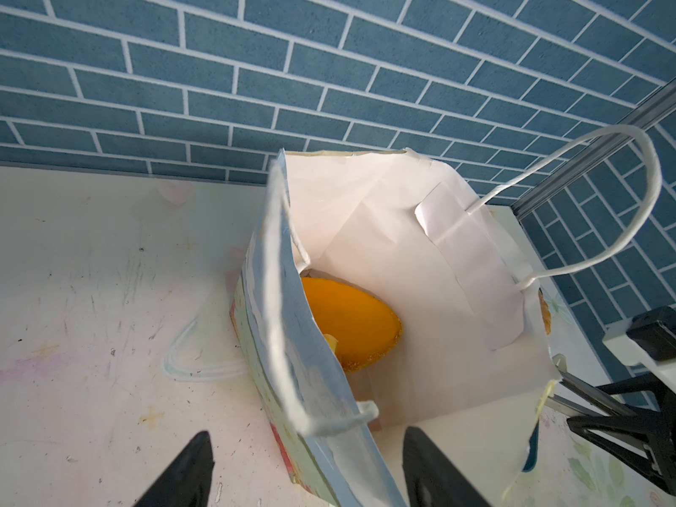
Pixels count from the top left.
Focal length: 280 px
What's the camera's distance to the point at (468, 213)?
22.2 cm.
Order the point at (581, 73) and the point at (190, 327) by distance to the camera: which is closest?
The point at (190, 327).
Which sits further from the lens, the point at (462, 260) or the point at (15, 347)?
The point at (15, 347).
